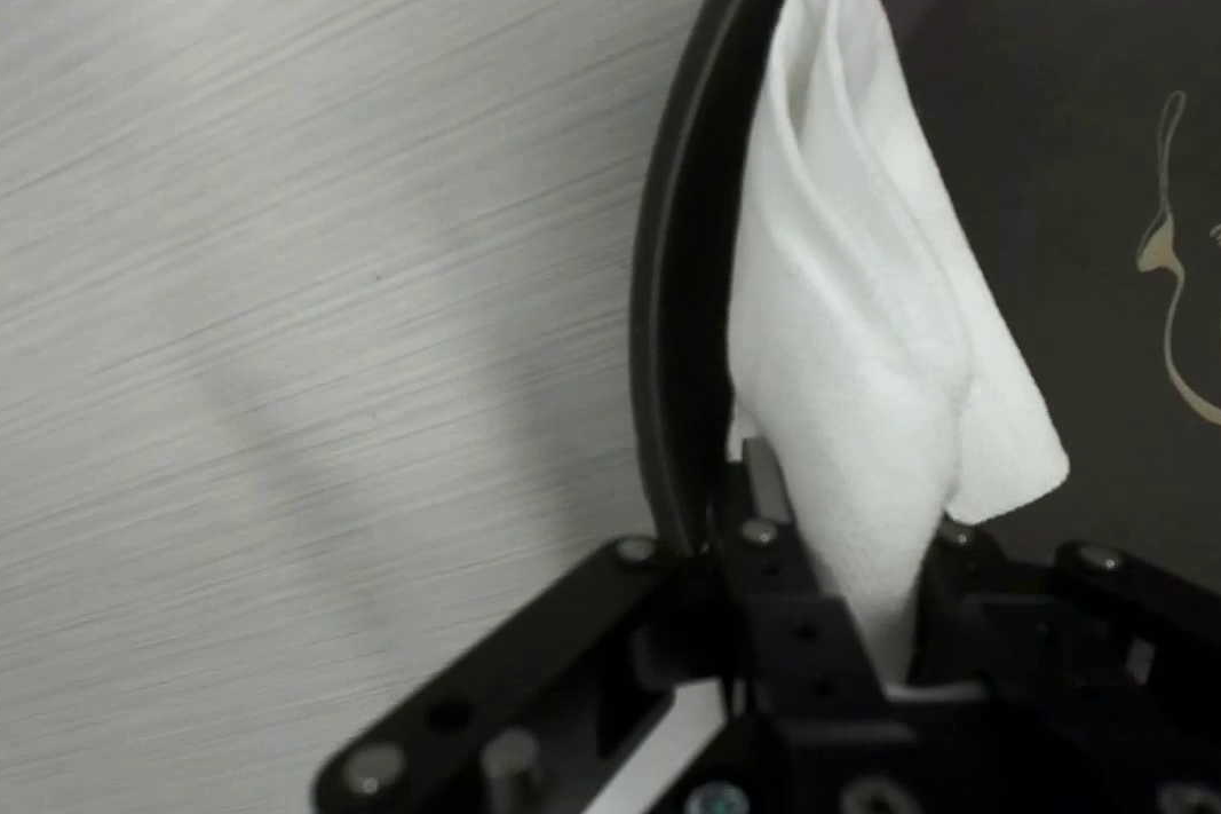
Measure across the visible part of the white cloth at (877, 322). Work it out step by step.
True size ≈ 5.0 cm
Opposite edges: (731, 382), (983, 279)
Size in pixels = √((983 − 731)² + (382 − 279)²) = 272 px
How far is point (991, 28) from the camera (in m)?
0.19
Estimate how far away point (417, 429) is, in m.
0.25
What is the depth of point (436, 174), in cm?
22.4
